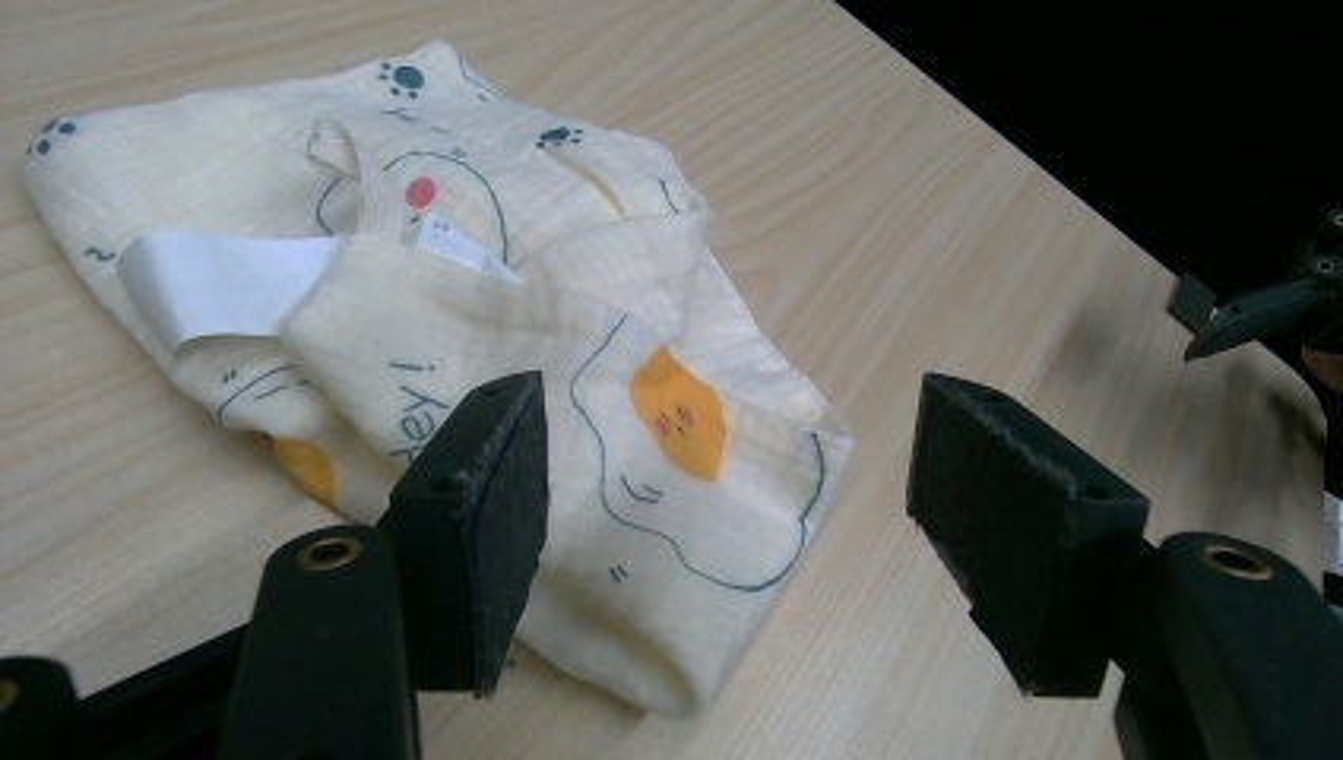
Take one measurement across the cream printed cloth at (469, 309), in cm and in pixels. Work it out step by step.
Real span ≈ 21.2 cm
Edges: (167, 101), (809, 544)
Apparent span = √((809 - 167)² + (544 - 101)²) = 780 px
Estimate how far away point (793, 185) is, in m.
0.287
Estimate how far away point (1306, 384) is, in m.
0.354
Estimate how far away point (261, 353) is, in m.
0.149
